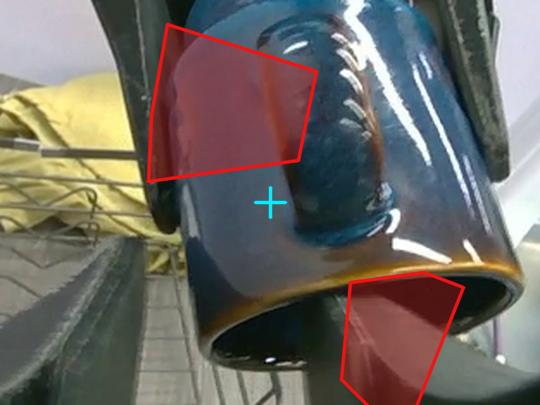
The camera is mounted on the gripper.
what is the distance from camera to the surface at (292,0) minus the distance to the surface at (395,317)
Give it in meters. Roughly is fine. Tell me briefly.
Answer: 0.03 meters more distance.
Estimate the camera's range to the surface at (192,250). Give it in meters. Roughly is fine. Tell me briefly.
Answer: Looks like 0.13 meters.
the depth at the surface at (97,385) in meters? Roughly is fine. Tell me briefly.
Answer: Maybe 0.09 meters.
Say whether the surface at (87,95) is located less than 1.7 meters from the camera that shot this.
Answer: Yes.
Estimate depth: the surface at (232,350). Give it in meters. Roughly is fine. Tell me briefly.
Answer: Somewhere near 0.13 meters.
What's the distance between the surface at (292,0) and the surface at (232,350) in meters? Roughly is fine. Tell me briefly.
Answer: 0.07 meters
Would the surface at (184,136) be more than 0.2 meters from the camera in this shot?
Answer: No.
